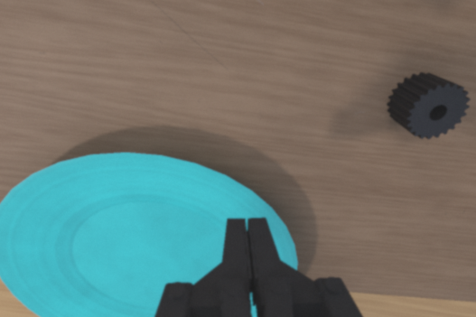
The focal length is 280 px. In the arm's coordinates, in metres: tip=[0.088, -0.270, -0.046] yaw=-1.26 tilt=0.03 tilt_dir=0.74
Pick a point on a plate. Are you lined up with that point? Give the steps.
Plate: at (117, 233)
Going straight down, the gripper lands at: (239, 158)
Gap right in the image ≈ -0.075 m
Gap up in the image ≈ -0.051 m
Image right, in the arm's axes = (cos(yaw), sin(yaw)) = (cos(-1.26), sin(-1.26)) = (0.306, -0.952)
Image up, in the arm's axes = (-sin(yaw), cos(yaw)) = (0.952, 0.306)
Move = gap right × image right + gap up × image up = -0.075 × (0.306, -0.952) + (-0.051) × (0.952, 0.306) = (-0.072, 0.056) m
Target = tip + move = (0.088, -0.270) + (-0.072, 0.056) = (0.016, -0.214) m
Distance to move = √((-0.072)² + 0.056²) = 0.091 m
Lined up (within 0.02 m)? 0.091 ≥ 0.02, so no
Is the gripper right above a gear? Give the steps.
Gear: at (420, 101)
Going straight down, the gripper lands at: (239, 158)
Gap right in the image ≈ 0.075 m
Gap up in the image ≈ 0.038 m
Image right, in the arm's axes = (cos(yaw), sin(yaw)) = (cos(-1.26), sin(-1.26)) = (0.306, -0.952)
Image up, in the arm's axes = (-sin(yaw), cos(yaw)) = (0.952, 0.306)
Move = gap right × image right + gap up × image up = 0.075 × (0.306, -0.952) + 0.038 × (0.952, 0.306) = (0.059, -0.060) m
Target = tip + move = (0.088, -0.270) + (0.059, -0.060) = (0.147, -0.330) m
Distance to move = √(0.059² + (-0.060)²) = 0.084 m
Lined up (within 0.02 m)? 0.084 ≥ 0.02, so no
